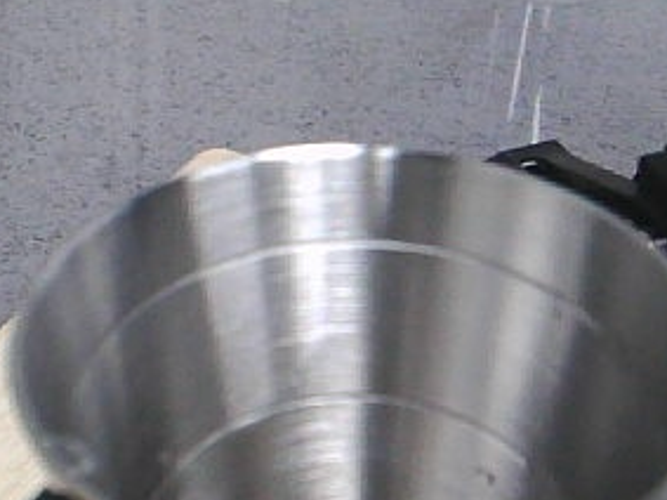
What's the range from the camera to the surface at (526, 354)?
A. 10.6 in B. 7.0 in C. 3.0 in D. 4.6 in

D

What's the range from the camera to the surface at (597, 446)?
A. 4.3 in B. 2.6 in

A

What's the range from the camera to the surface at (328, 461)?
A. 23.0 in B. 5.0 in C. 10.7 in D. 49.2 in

B

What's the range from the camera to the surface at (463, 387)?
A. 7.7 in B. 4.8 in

B

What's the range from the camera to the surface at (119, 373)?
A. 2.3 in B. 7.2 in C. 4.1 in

C

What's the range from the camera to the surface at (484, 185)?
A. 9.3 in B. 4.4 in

B

